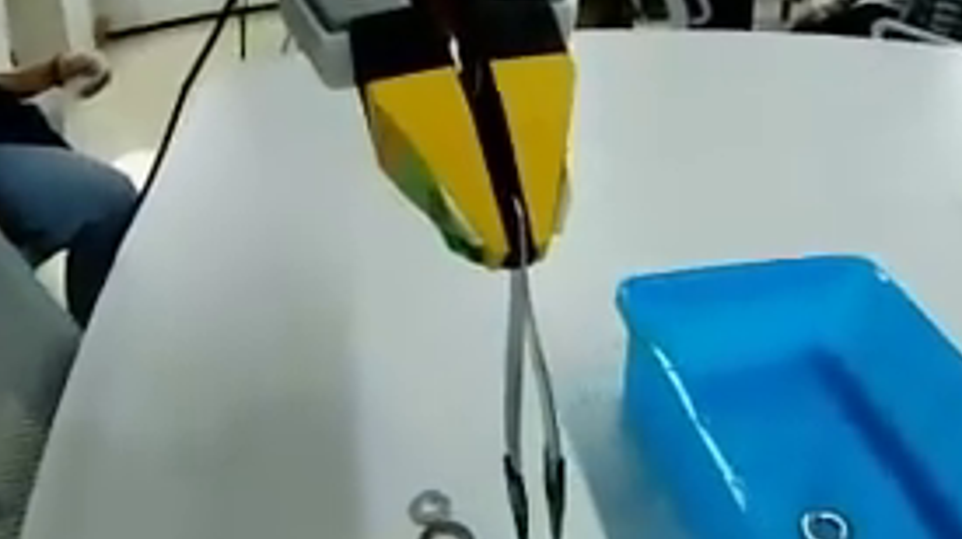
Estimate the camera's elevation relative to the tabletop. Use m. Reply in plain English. It's 0.210 meters up.
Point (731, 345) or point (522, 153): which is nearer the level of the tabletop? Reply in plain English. It's point (731, 345).
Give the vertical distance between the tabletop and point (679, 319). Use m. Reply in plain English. Its height is 0.034 meters.
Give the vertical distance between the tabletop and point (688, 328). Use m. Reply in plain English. Its height is 0.029 meters.
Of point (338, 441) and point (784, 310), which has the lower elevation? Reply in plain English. It's point (338, 441).
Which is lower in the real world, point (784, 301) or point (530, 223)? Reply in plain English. It's point (784, 301).
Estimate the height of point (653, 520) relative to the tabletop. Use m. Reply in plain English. It's 0.000 meters up.
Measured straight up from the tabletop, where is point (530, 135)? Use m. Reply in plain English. Its height is 0.148 meters.
